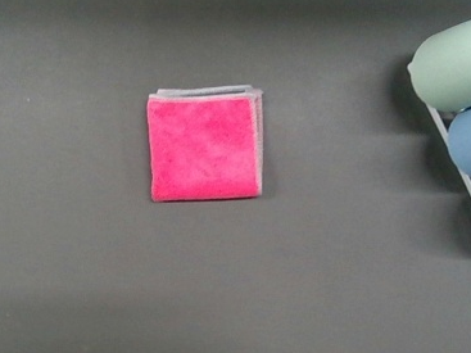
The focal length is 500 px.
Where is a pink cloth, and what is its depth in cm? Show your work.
Pixel: (204, 136)
Endpoints: (150, 147), (260, 142)
Span in the image = sqrt((260 - 150)**2 + (147 - 142)**2) = 110 px
Real span ~ 11.9 cm
Depth = focal length * real span / span in the image = 500 * 11.9 / 110 = 54.1 cm
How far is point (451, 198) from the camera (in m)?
0.54
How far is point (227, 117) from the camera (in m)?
0.53
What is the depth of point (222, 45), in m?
0.54
